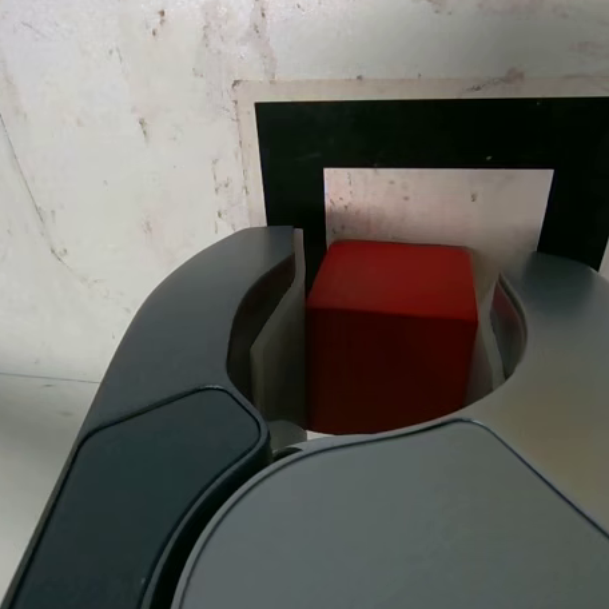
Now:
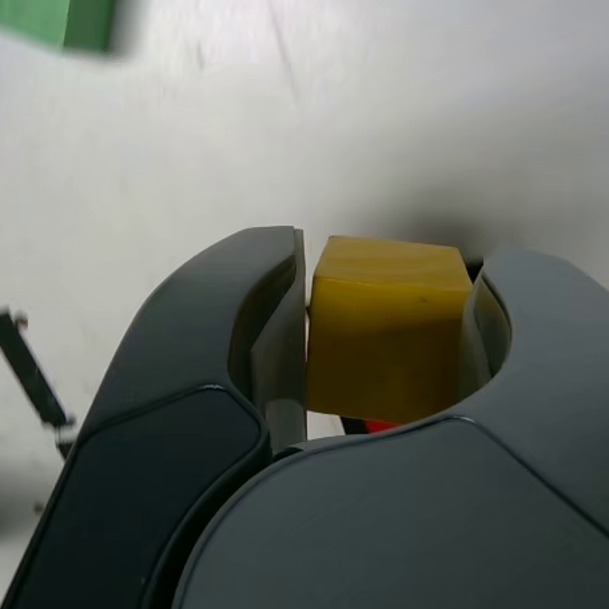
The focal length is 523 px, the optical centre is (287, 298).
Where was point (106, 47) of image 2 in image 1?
out of view
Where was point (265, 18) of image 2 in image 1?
out of view
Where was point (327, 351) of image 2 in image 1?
moved
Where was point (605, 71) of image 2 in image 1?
out of view
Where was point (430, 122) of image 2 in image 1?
out of view
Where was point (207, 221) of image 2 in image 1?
out of view
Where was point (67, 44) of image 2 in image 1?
out of view
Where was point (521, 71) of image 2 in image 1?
out of view
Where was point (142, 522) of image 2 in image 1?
on the gripper
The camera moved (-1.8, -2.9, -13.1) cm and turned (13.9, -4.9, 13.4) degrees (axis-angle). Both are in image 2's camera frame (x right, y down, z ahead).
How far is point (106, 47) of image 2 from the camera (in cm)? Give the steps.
Same point in image 1: out of view, so can't triangulate
Estimated depth ≈ 23.4 cm
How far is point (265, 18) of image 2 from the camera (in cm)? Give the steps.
Same point in image 1: out of view, so can't triangulate
Estimated depth ≈ 22.1 cm
